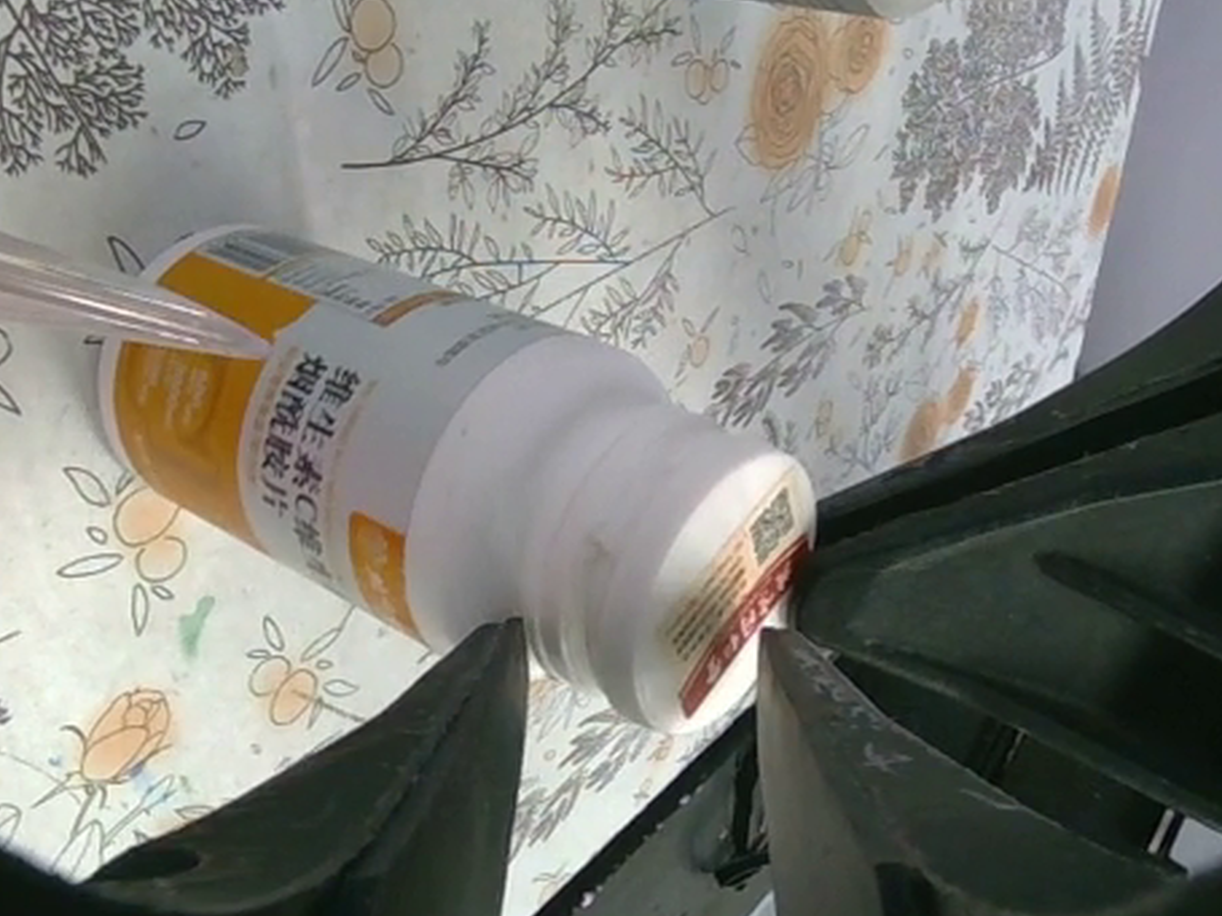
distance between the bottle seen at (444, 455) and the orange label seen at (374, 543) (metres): 0.016
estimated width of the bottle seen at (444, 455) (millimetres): 45
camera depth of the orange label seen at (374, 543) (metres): 0.152
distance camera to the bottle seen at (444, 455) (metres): 0.146
